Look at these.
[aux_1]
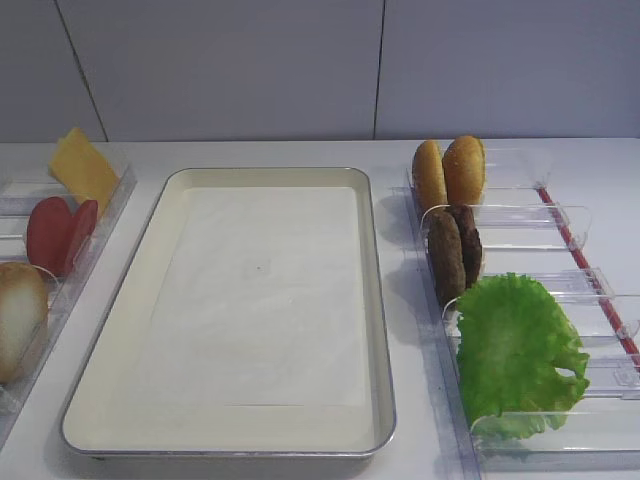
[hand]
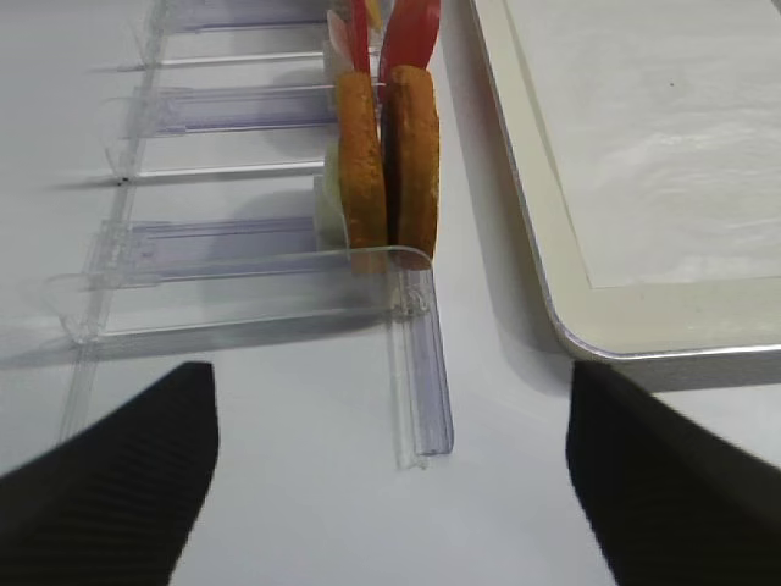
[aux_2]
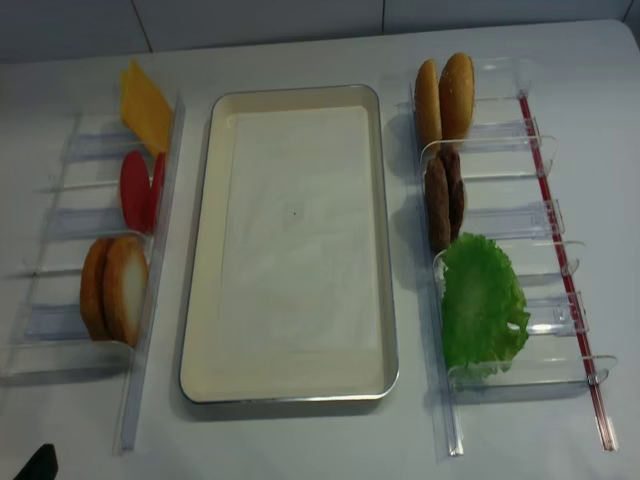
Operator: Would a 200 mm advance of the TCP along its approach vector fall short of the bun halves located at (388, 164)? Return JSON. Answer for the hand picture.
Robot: {"value": false}
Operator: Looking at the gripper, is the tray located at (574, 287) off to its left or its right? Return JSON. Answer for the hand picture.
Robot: {"value": "right"}
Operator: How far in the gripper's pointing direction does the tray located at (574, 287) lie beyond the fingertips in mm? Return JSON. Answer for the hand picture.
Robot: {"value_mm": 191}
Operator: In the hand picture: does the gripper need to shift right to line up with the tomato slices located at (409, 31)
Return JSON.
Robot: {"value": true}
